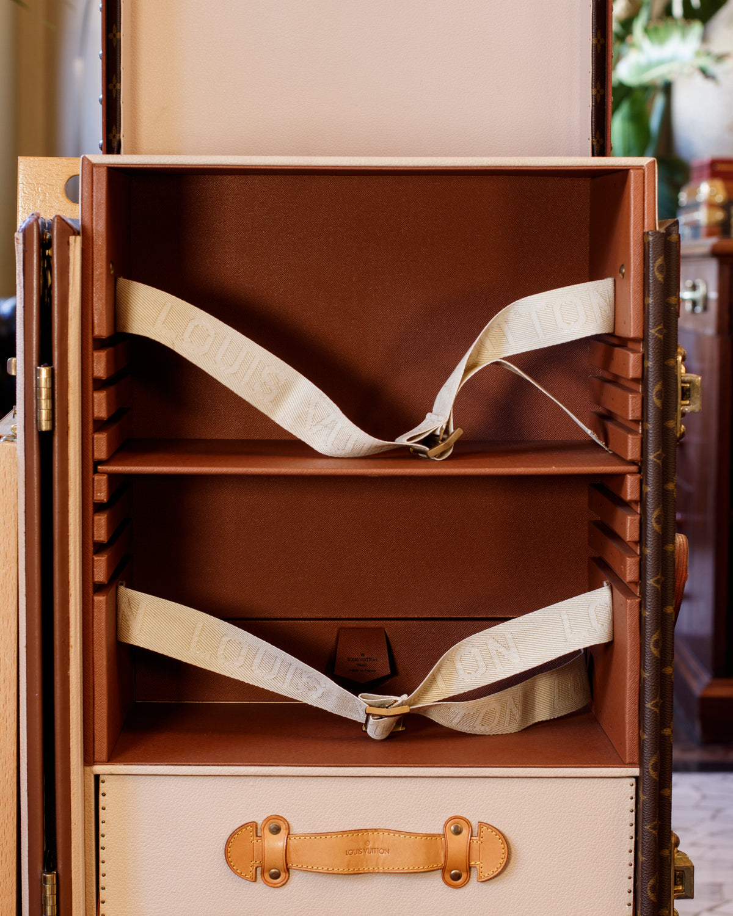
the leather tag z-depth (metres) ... 1.38
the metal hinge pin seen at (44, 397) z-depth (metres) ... 1.19
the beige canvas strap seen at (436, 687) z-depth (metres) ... 1.30
